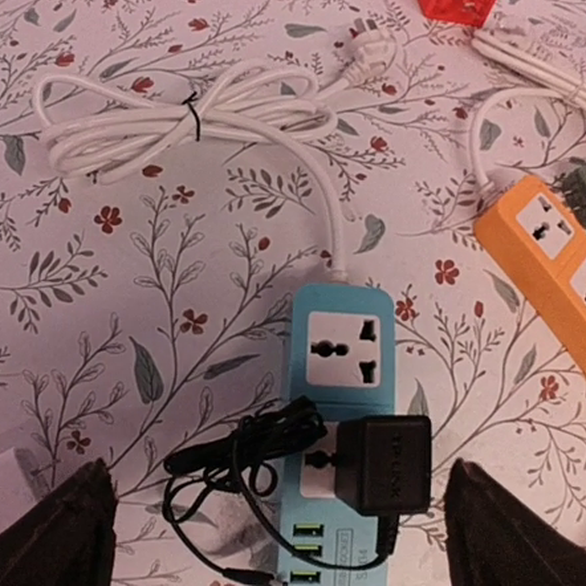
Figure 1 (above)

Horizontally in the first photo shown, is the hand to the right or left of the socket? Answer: Left.
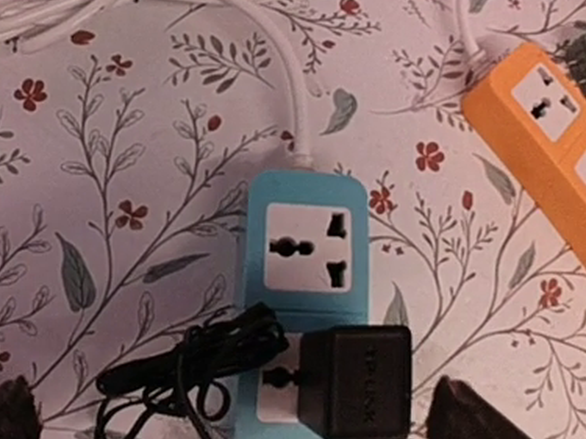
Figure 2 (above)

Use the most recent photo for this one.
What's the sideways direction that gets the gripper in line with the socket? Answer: Right.
